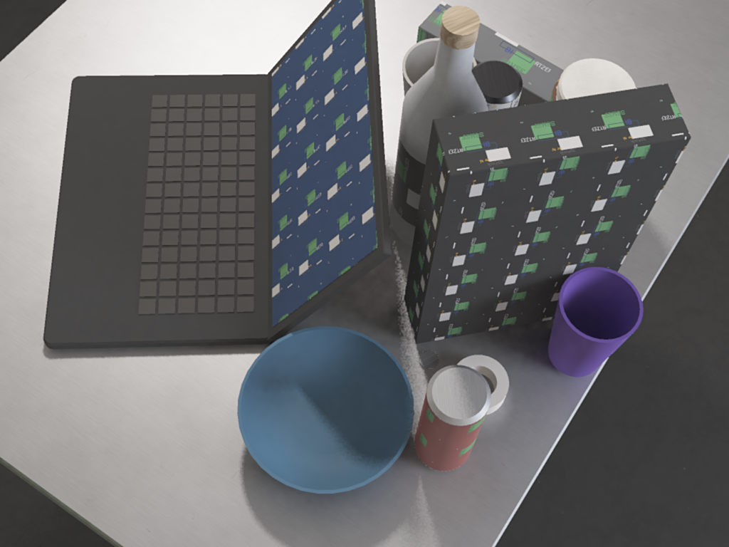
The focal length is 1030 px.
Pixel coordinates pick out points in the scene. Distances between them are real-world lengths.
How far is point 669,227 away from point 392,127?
1.027 ft

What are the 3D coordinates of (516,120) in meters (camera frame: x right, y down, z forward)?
(0.113, -0.113, 0.764)

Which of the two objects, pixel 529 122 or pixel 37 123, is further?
pixel 37 123

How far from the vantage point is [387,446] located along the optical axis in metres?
0.934

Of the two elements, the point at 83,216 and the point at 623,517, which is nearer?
the point at 83,216

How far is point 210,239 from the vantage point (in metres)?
1.035

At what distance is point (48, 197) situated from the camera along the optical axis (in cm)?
106.6

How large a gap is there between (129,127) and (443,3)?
1.237 feet

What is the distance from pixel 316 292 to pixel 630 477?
1021 mm

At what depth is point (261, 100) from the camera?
111.9 centimetres

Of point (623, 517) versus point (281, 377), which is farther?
point (623, 517)

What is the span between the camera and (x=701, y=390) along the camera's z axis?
183.3cm

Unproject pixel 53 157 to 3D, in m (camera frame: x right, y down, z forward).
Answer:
(-0.329, -0.123, 1.090)

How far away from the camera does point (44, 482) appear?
0.927 m

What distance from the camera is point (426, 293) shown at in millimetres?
906

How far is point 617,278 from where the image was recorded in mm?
929

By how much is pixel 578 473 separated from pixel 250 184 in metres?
0.945
